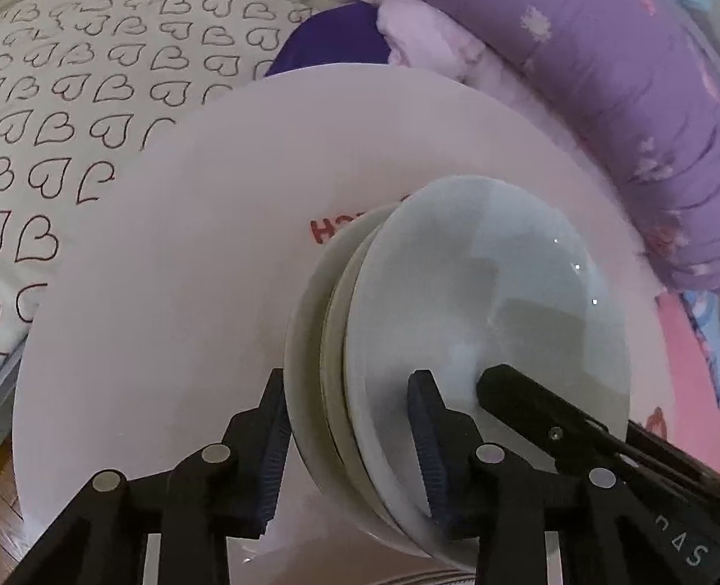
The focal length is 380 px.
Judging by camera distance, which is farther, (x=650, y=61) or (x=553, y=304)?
(x=650, y=61)

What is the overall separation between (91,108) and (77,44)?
242mm

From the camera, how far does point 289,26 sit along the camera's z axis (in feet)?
2.877

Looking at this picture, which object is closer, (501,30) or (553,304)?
(553,304)

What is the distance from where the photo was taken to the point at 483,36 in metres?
0.486

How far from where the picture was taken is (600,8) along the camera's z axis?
1.367 feet

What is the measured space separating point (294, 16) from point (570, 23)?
78.4 cm

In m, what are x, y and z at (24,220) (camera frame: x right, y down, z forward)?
(-0.603, -0.121, 0.506)

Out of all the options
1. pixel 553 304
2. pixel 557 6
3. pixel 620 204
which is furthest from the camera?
pixel 620 204

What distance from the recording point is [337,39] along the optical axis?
0.606 m

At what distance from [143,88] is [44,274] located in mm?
449

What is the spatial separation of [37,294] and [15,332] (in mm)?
81

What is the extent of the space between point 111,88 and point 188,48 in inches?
8.60

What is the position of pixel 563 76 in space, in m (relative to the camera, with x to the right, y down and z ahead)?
(0.315, -0.326, 0.478)

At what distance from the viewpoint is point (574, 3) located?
1.360 feet

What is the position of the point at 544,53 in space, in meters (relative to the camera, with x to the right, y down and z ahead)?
(0.280, -0.354, 0.463)

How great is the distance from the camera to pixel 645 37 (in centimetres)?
43.2

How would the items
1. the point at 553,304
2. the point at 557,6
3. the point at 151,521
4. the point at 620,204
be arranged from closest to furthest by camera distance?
1. the point at 151,521
2. the point at 553,304
3. the point at 557,6
4. the point at 620,204

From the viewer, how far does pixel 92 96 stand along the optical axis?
614 mm

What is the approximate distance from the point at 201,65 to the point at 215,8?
0.243m

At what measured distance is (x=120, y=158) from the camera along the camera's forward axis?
0.622 metres

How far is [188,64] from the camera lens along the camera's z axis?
2.403ft

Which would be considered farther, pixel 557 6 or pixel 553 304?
pixel 557 6
